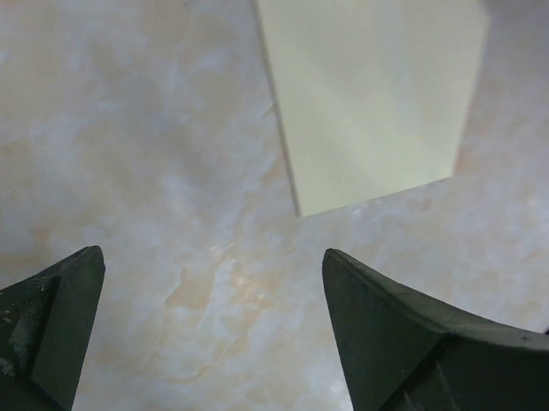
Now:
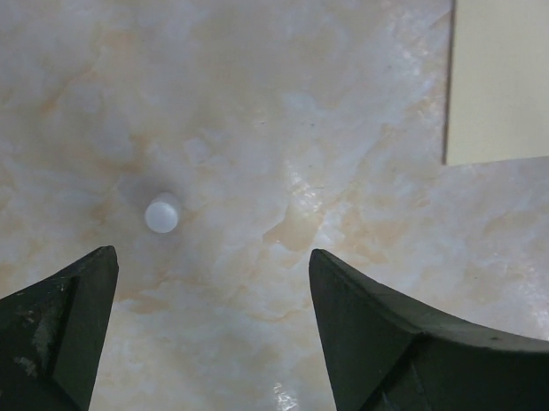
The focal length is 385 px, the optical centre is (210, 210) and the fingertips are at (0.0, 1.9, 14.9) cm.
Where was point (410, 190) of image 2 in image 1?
[278, 242]
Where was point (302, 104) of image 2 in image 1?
[178, 185]
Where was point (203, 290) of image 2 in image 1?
[119, 364]
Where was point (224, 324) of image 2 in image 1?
[143, 395]
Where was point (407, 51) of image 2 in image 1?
[250, 135]
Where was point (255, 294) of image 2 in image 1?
[168, 358]
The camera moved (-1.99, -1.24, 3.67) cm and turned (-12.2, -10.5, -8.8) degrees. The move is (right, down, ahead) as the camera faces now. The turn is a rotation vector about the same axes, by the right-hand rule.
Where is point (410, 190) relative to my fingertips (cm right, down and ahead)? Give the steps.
Same point in image 1: (278, 242)
Lens distortion: small
Without the rotation = (278, 242) rotated by (12.2, 10.5, 8.8) degrees = (355, 176)
Shift in x = 355 − 410 = -55 px
Pixels from centre = 355 − 210 = 145 px
Depth = (focal length × move right − pixels from centre × move ahead) ÷ shift = (385 × (-1.99) − 145 × 3.67) ÷ (-55) = (-766.15 − 532.15) ÷ (-55) = -1298.3 ÷ (-55) = 23.6 cm
Right of the camera = (x − centre x) × depth ÷ focal length = (410 − 210) × 23.6 ÷ 385 = 12.3 cm
Down from the camera = (y − centre y) × depth ÷ focal length = (190 − 210) × 23.6 ÷ 385 = -1.2 cm
From the fingertips = (right, down, depth) − fingertips = (12.3, -1.2, 23.6) − (0.0, 1.9, 14.9) = (12.3, -3.1, 8.7) cm
Between the fingers? no
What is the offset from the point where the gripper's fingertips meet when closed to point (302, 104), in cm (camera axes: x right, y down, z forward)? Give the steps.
Same point in image 1: (178, 185)
Lens distortion: small
Without the rotation = (178, 185) rotated by (12.2, 10.5, 8.8) degrees = (260, 101)
Shift in x = 260 − 302 = -42 px
Pixels from centre = 260 − 210 = 50 px
Depth = (focal length × move right − pixels from centre × move ahead) ÷ shift = (385 × (-1.99) − 50 × 3.67) ÷ (-42) = (-766.15 − 183.5) ÷ (-42) = -949.65 ÷ (-42) = 22.6 cm
Right of the camera = (x − centre x) × depth ÷ focal length = (302 − 210) × 22.6 ÷ 385 = 5.4 cm
Down from the camera = (y − centre y) × depth ÷ focal length = (104 − 210) × 22.6 ÷ 385 = -6.2 cm
From the fingertips = (right, down, depth) − fingertips = (5.4, -6.2, 22.6) − (0.0, 1.9, 14.9) = (5.4, -8.1, 7.7) cm
Between the fingers? no
